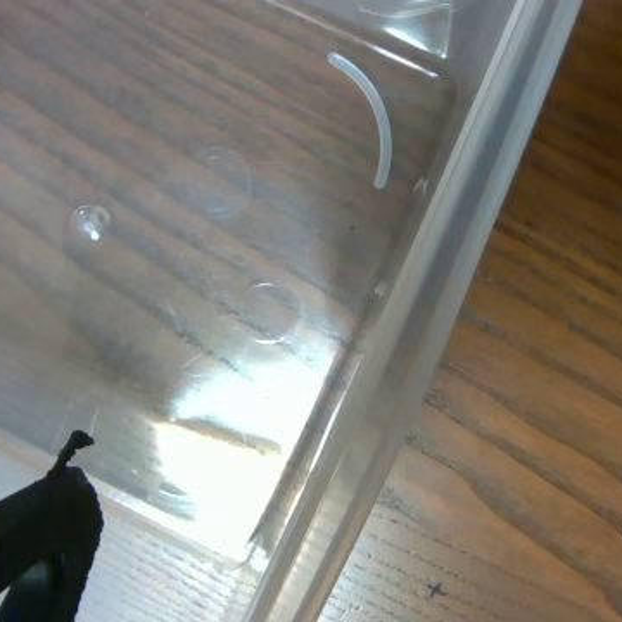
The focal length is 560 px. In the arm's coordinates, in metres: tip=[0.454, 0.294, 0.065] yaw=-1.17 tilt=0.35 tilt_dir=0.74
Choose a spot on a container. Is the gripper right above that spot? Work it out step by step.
Container: at (161, 196)
Spot straight below the gripper: (391, 402)
Offset right in the image ≈ -0.069 m
Offset up in the image ≈ 0.061 m
Image right, in the arm's axes = (cos(yaw), sin(yaw)) = (cos(-1.17), sin(-1.17)) = (0.390, -0.921)
Image up, in the arm's axes = (-sin(yaw), cos(yaw)) = (0.921, 0.390)
Move = offset right × image right + offset up × image up = -0.069 × (0.390, -0.921) + 0.061 × (0.921, 0.390) = (0.029, 0.087) m
New position = tip + move = (0.454, 0.294) + (0.029, 0.087) = (0.483, 0.381) m
Distance to move = √(0.029² + 0.087²) = 0.092 m
Lined up (within 0.02 m)? 0.092 ≥ 0.02, so no
